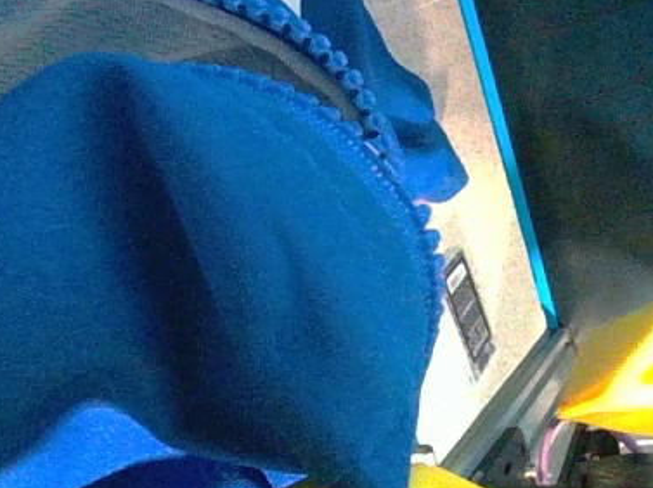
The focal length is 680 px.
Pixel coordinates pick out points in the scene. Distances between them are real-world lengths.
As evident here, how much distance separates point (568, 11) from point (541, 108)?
0.094m

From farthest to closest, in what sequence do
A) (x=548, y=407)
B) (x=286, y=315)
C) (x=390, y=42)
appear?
(x=548, y=407) > (x=390, y=42) > (x=286, y=315)

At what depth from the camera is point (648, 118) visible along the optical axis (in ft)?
2.007

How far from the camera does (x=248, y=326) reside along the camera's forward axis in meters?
0.073

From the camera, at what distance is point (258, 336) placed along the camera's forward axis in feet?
0.237

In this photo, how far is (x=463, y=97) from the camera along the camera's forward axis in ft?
1.880

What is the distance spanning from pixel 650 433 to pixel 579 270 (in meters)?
0.547

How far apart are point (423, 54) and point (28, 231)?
1.573 feet

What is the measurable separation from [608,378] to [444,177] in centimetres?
30.6

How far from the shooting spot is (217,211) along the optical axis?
0.076 meters

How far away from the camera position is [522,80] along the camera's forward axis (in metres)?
0.668

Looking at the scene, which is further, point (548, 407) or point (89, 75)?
point (548, 407)

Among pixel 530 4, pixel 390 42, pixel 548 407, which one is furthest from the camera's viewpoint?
pixel 530 4

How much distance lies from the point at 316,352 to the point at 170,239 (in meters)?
0.022

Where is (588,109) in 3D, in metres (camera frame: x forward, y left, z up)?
(0.640, -0.254, 0.130)

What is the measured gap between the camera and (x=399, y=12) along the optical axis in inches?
19.72

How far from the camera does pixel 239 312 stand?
2.89 inches

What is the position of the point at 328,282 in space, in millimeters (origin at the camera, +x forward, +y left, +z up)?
(78, 0, -5)

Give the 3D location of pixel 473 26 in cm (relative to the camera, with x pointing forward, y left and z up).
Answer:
(66.6, -14.7, 21.6)

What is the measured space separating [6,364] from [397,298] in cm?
4.9

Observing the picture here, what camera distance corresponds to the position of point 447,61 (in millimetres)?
564

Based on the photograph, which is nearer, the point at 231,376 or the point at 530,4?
the point at 231,376

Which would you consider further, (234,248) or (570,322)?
(570,322)
